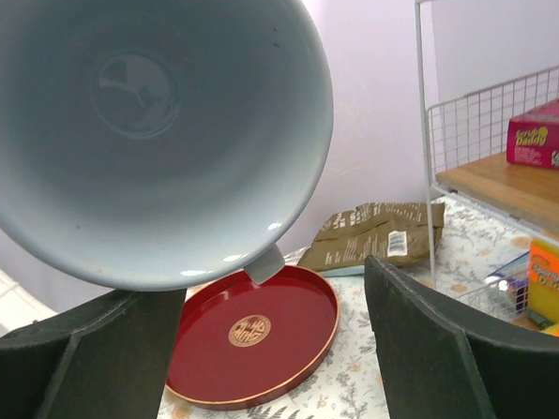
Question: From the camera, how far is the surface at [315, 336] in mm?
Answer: 543 millimeters

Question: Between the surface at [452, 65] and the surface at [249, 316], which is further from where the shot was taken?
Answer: The surface at [452, 65]

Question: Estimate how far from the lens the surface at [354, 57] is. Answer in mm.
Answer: 734 millimeters

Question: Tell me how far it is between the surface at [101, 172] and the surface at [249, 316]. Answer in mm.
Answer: 558 millimeters

